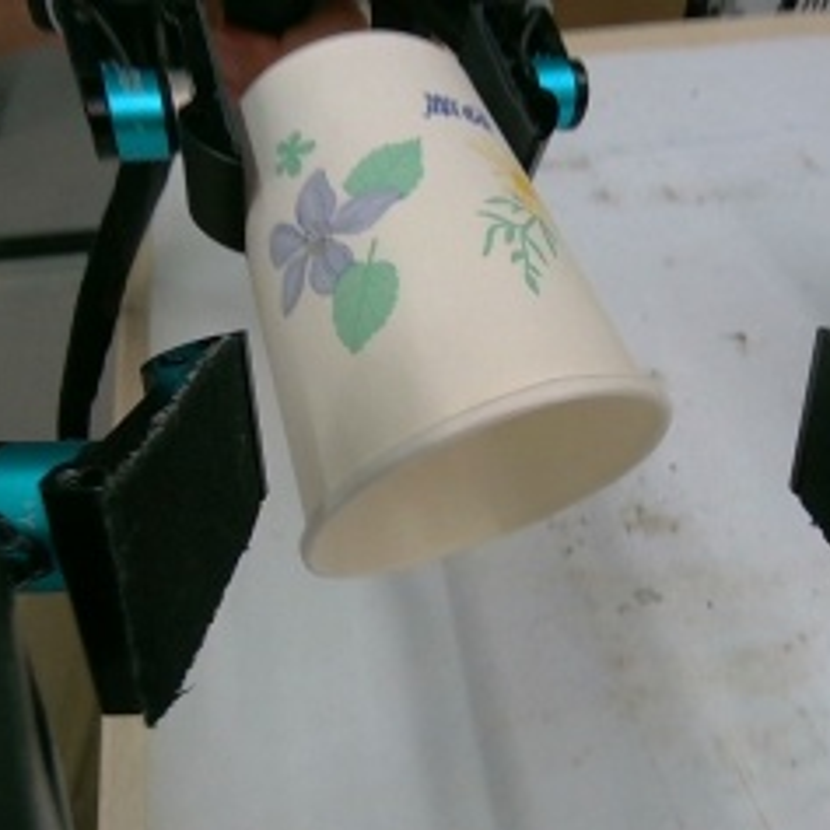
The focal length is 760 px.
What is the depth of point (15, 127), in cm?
181.6
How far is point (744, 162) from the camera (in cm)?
45.0
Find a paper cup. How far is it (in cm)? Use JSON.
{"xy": [471, 404], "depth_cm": 10.2}
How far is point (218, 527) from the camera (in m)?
0.094
